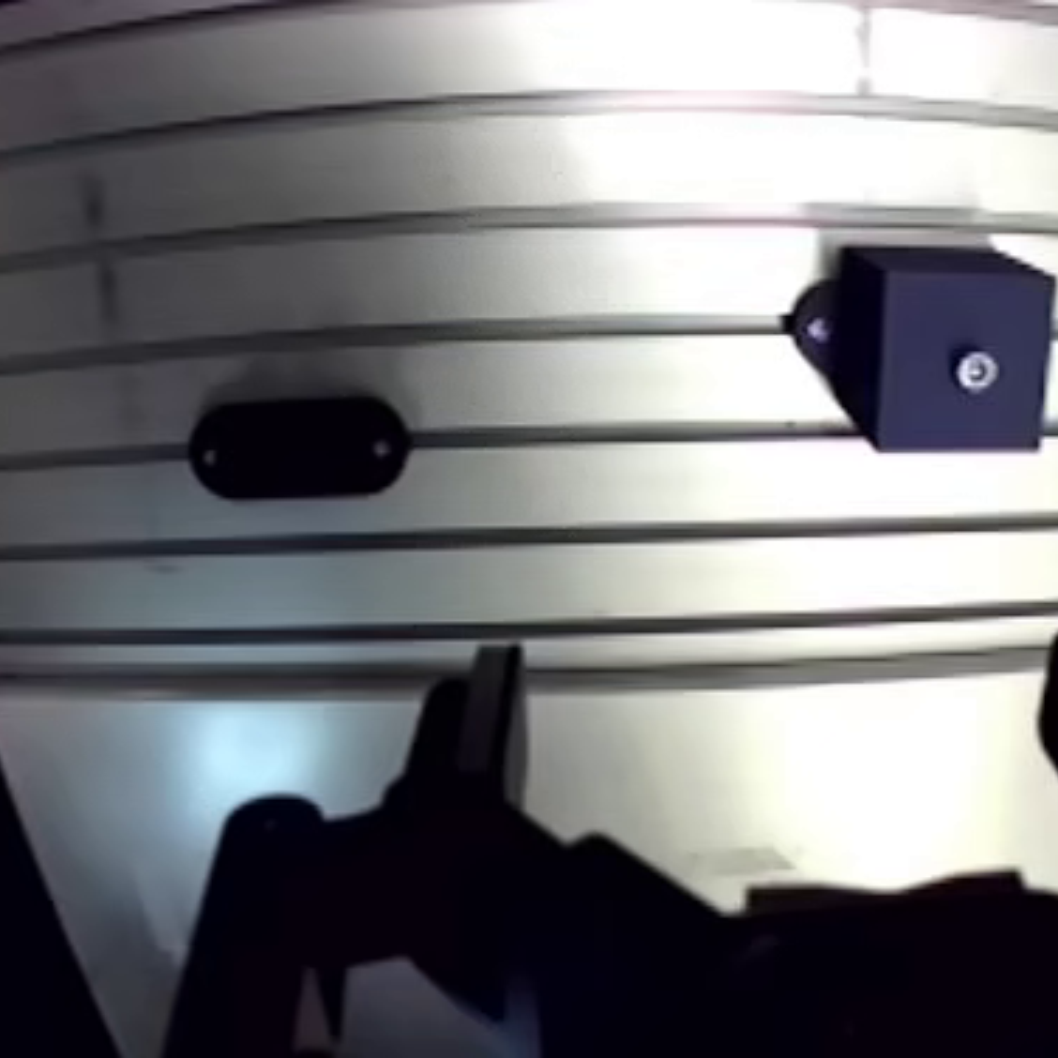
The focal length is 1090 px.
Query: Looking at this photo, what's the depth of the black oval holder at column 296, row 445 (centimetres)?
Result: 47.1
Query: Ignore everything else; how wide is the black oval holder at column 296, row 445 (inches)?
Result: 1.7
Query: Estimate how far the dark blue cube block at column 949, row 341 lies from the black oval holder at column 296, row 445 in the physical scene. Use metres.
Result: 0.284
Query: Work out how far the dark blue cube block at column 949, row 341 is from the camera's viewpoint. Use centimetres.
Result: 40.6
